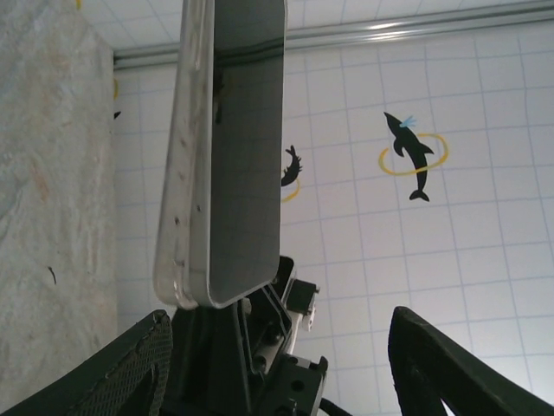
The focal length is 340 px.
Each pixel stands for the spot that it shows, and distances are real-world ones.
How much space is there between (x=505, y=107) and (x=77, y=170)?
0.774m

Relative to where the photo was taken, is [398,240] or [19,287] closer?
[19,287]

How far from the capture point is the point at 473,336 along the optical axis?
0.613 metres

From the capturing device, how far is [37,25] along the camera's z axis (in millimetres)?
440

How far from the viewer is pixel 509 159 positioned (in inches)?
25.47

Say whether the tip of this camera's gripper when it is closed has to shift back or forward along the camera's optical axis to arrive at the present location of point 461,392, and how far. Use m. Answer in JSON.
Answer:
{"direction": "back", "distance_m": 0.036}

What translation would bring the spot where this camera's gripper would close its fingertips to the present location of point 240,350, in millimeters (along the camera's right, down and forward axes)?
(-16, 26, 47)

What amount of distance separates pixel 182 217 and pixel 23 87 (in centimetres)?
43.1

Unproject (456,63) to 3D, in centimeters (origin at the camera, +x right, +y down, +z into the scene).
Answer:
(36.2, -29.2, 67.4)

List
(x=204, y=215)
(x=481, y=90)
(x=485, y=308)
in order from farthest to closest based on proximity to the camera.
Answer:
1. (x=481, y=90)
2. (x=485, y=308)
3. (x=204, y=215)

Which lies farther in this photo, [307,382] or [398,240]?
[398,240]

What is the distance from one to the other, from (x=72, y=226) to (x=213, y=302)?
0.448m

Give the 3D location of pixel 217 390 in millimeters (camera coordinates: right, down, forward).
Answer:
(-25, 76, 142)

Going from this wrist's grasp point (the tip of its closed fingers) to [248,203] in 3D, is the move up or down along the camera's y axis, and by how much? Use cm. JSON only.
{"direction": "up", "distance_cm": 3.6}

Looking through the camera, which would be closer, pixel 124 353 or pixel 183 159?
pixel 124 353

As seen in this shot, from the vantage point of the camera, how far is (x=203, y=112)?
0.110 m

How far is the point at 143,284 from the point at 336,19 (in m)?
0.631

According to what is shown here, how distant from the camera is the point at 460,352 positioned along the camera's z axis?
0.220 feet

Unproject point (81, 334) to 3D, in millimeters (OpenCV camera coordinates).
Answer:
(-273, 176, 472)

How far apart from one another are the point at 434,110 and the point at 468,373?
70.4cm

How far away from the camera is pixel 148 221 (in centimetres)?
66.4

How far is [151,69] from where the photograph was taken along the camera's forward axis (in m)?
0.697

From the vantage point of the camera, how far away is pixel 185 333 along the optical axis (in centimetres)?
14.9

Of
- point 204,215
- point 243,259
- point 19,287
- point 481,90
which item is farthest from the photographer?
point 481,90

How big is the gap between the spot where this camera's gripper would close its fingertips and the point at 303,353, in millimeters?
579

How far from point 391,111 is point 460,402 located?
2.229 ft

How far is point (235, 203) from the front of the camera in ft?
0.518
